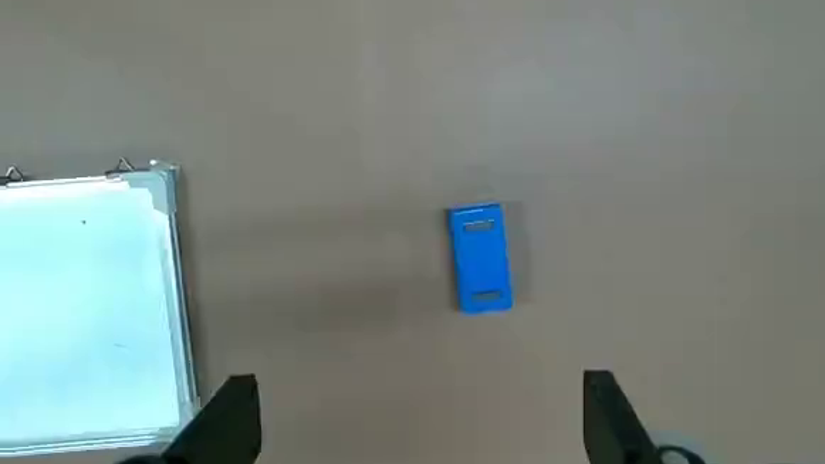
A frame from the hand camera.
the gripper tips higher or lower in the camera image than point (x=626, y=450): Higher.
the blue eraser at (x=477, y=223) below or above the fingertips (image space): Above.
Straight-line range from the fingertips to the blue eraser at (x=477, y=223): 393 millimeters.
